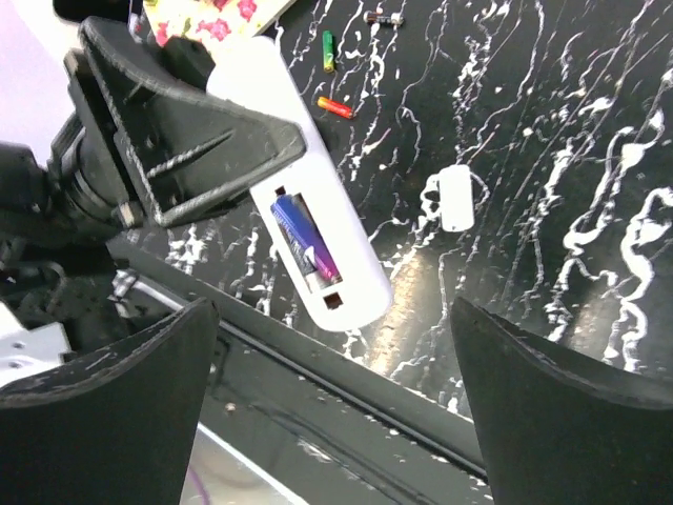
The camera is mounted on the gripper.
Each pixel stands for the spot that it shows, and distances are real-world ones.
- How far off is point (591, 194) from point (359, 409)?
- 28.9 centimetres
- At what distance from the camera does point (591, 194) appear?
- 33.1 centimetres
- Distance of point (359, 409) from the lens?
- 41.7 centimetres
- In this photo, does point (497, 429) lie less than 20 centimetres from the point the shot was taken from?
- Yep
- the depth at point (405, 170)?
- 40.7 centimetres
